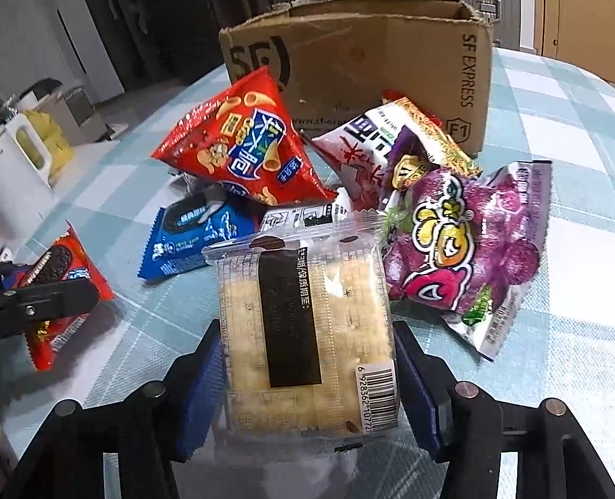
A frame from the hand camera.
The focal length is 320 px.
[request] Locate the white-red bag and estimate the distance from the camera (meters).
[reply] <378, 142>, 0.156 metres
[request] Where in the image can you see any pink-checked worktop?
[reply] no pink-checked worktop visible
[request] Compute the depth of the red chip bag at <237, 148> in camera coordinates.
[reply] 0.157 metres
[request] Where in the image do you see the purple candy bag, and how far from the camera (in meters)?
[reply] <467, 252>, 0.113 metres
